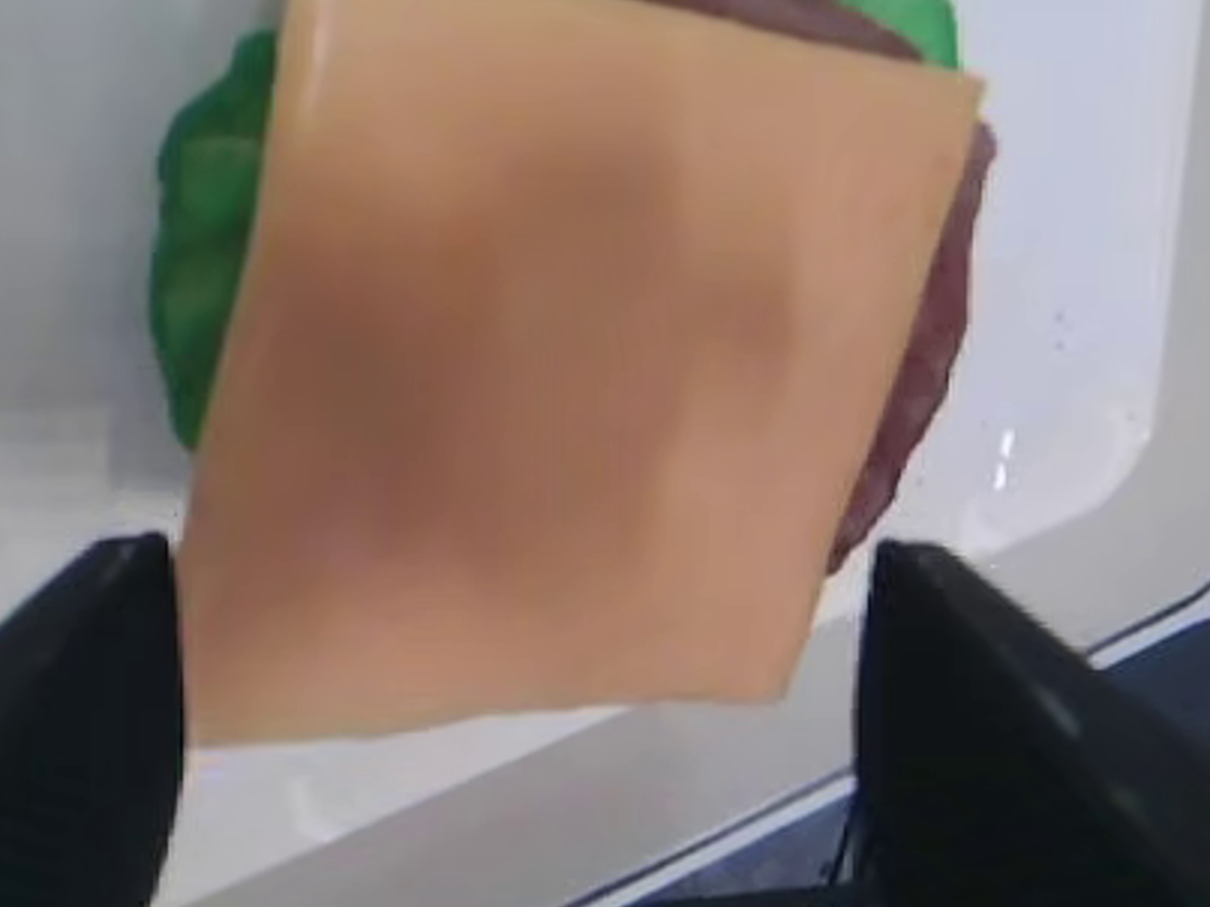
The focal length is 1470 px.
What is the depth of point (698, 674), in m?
0.175
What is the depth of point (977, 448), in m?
0.275
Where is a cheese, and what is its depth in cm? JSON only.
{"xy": [592, 247], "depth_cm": 15.0}
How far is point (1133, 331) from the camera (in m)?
0.287
